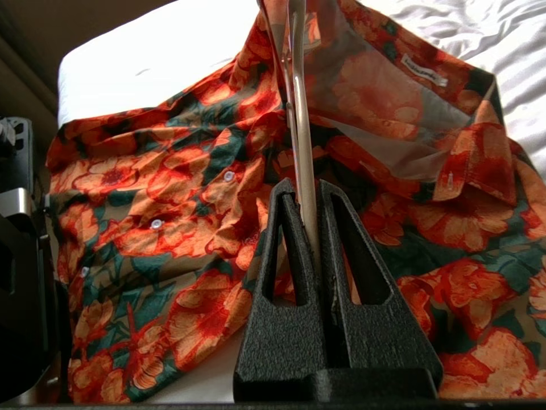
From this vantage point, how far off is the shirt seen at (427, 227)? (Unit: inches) 14.5 inches
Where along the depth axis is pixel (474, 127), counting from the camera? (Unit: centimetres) 36.7 centimetres
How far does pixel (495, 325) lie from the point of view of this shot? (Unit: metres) 0.302 metres
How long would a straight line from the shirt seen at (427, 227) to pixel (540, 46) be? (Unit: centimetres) 34.7 centimetres
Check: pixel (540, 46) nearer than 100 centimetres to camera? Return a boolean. true
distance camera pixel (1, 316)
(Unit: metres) 0.361 metres
